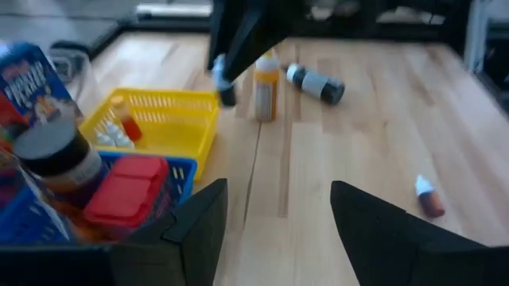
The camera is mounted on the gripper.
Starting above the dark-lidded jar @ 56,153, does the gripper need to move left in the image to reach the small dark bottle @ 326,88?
no
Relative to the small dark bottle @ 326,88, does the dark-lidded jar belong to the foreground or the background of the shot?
the foreground
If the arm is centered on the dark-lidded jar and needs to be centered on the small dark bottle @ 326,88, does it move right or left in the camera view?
right
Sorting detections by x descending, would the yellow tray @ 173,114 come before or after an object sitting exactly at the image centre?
after
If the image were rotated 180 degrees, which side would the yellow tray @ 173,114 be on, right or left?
right
